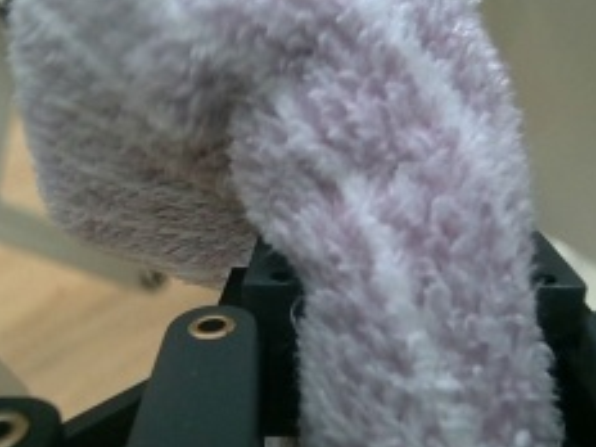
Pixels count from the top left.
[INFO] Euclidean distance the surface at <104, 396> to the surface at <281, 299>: 7 in
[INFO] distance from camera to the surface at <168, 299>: 10 in
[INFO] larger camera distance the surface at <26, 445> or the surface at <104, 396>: The surface at <104, 396>
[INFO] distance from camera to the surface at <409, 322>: 3 in
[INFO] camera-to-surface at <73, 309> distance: 10 in
